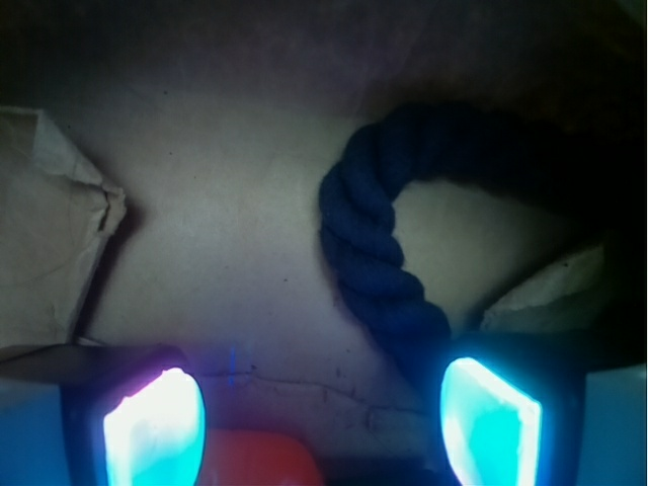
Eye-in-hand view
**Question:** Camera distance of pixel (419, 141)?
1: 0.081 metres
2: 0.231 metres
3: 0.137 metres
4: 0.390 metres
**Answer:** 1: 0.081 metres

